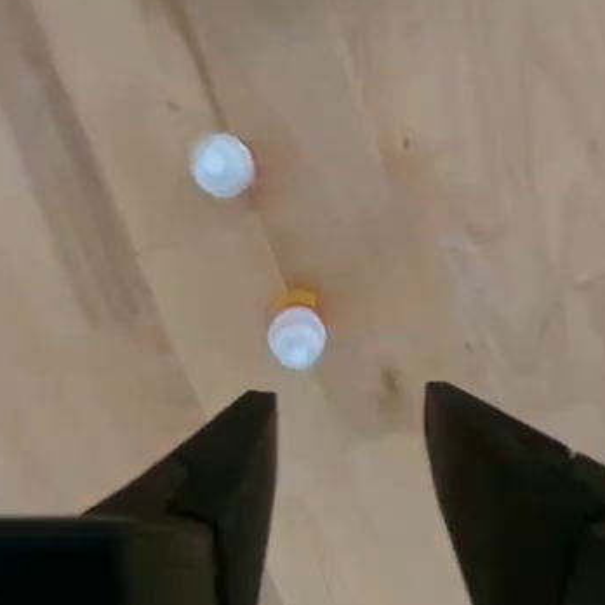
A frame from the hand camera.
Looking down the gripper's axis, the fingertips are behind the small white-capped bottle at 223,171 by 6.1 centimeters.
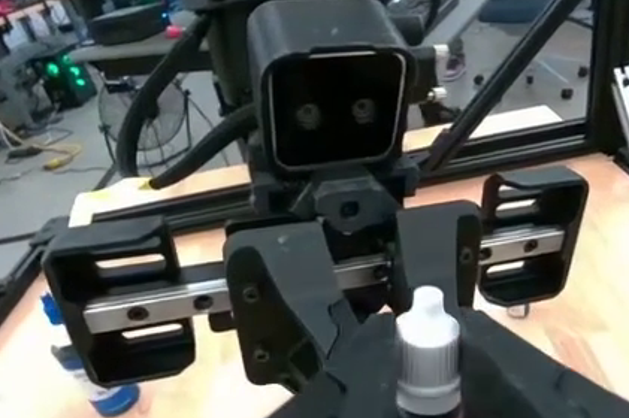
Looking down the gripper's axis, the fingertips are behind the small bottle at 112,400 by 20.6 centimeters.
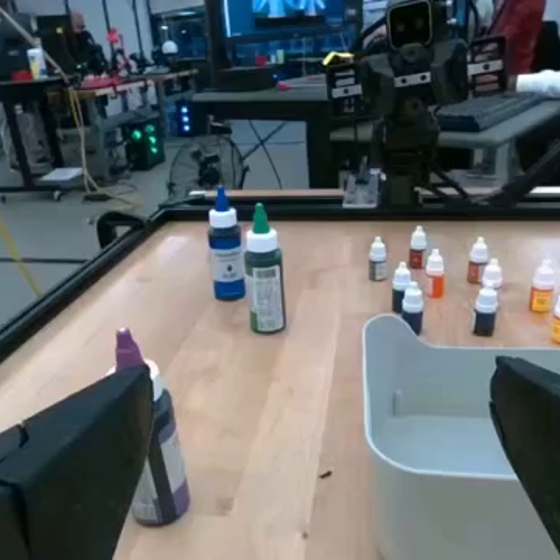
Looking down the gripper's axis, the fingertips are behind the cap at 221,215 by 37.9 centimeters.
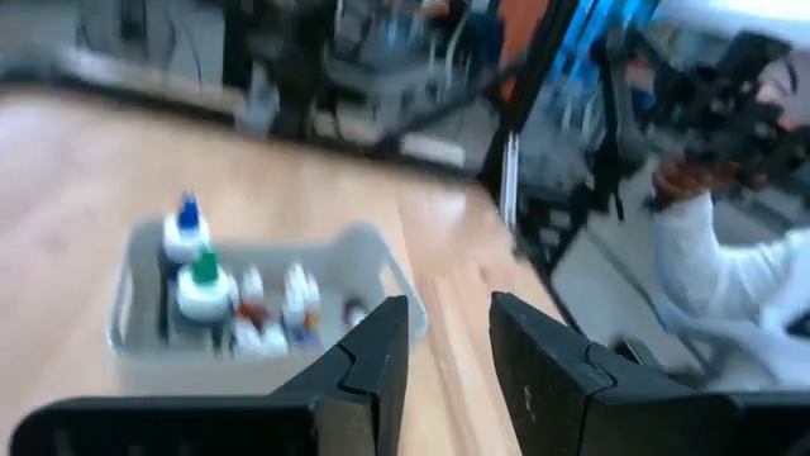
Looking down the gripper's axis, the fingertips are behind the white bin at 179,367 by 7.8 centimeters.
